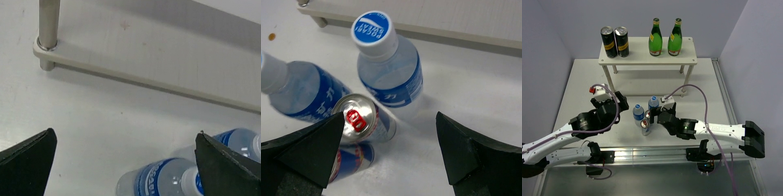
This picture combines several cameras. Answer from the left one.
Give me the range from the camera to the spot at pixel (196, 106).
(A) 50 centimeters (B) 89 centimeters
(A) 50 centimeters
What depth does the camera see the bottles seen at (165, 188) at?
(A) 53 centimeters (B) 114 centimeters (C) 25 centimeters (D) 11 centimeters
(C) 25 centimeters
For this image, is the camera closer to the spot at pixel (243, 87) or not, when compared with the spot at pixel (249, 148)?
(A) No (B) Yes
(A) No
How much farther into the scene does the spot at pixel (202, 103) lie than the spot at pixel (107, 125)?
(A) 78 centimeters (B) 36 centimeters (C) 8 centimeters (D) 17 centimeters
(C) 8 centimeters
What's the distance from my viewpoint to the spot at pixel (122, 108)?
(A) 81 centimeters (B) 25 centimeters (C) 45 centimeters
(C) 45 centimeters
If you stretched a string from the bottles seen at (165, 188) straight to the spot at pixel (249, 148), how long would it be?
(A) 11 centimeters (B) 7 centimeters (C) 28 centimeters (D) 17 centimeters
(A) 11 centimeters
Work out how far the spot at pixel (196, 106) is from the spot at pixel (243, 87).
(A) 19 centimeters (B) 9 centimeters
(B) 9 centimeters
